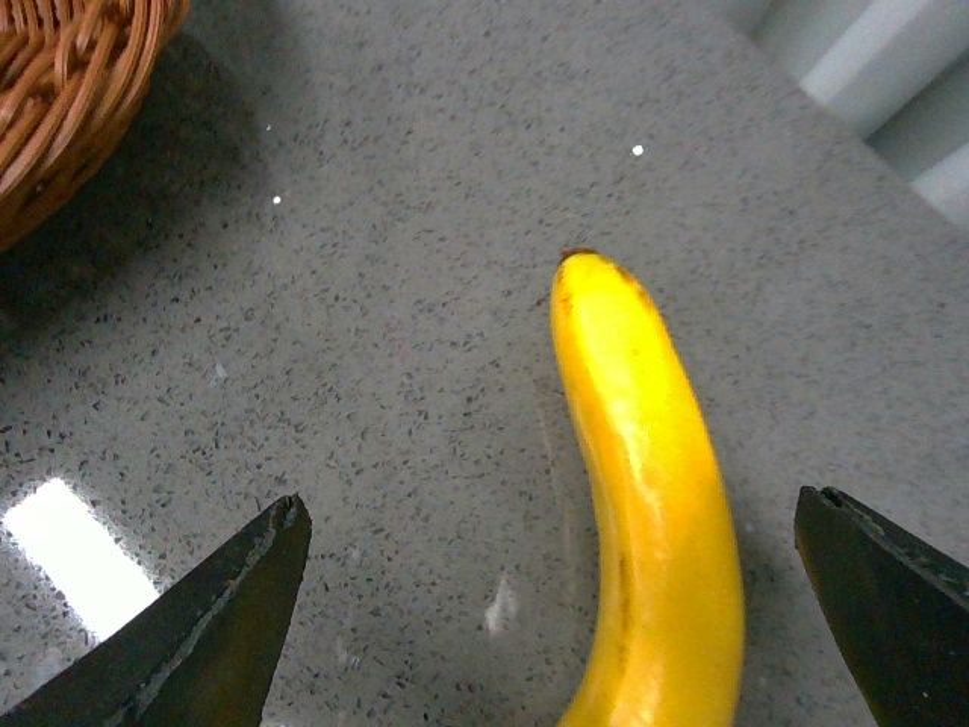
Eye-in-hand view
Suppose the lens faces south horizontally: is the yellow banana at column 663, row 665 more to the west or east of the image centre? West
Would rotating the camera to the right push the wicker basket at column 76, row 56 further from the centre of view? Yes
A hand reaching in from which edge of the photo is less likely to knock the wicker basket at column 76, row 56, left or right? Right
